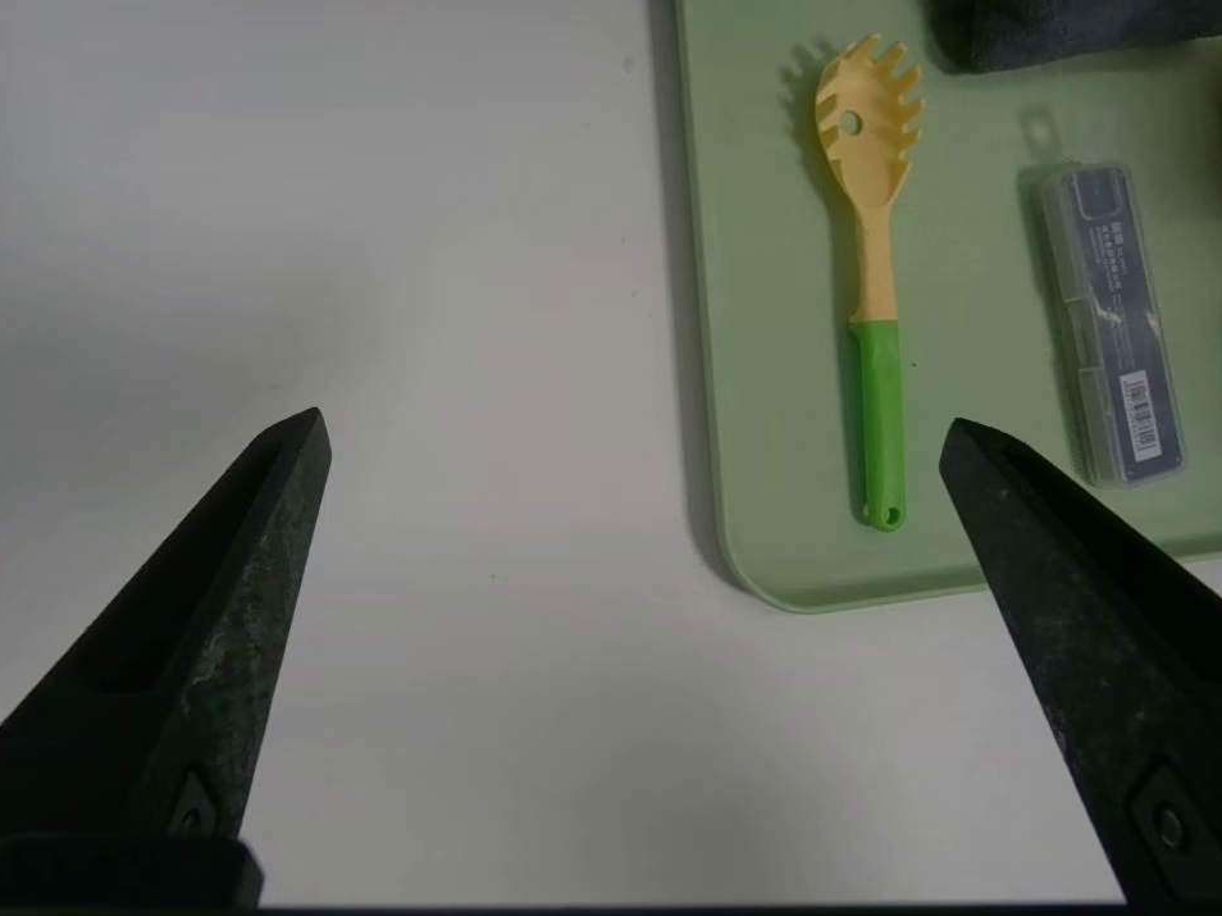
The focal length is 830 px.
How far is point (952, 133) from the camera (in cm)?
31.8
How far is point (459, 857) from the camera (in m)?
0.278
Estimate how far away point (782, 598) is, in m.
0.300
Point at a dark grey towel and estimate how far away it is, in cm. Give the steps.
Location: (1011, 40)
Endpoints: (935, 35), (1207, 35)
Span in the image = 1207 − 935 = 272 px
Real span ≈ 10.2 cm
Depth = focal length × real span / span in the image = 830 × 10.2 / 272 = 31.1 cm
